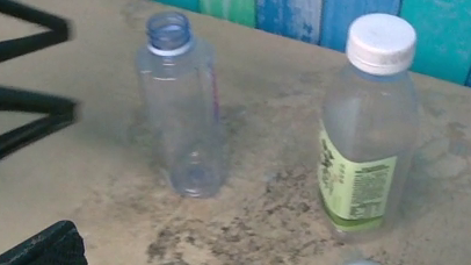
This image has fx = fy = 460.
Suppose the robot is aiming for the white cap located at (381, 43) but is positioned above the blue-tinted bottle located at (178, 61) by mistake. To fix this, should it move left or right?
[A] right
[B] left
[A]
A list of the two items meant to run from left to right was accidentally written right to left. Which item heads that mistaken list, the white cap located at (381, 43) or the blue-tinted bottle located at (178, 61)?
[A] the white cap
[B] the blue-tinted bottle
[A]
